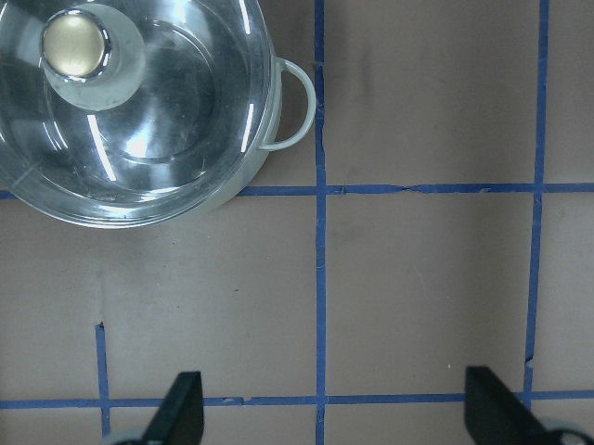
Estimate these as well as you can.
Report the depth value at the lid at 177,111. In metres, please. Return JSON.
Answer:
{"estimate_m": 0.400}
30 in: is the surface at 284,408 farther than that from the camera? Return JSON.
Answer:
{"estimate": false}
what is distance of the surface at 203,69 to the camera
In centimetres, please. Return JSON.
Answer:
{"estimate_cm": 40.6}
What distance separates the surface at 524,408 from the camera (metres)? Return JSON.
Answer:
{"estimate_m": 0.118}
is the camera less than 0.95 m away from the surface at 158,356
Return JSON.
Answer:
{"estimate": true}
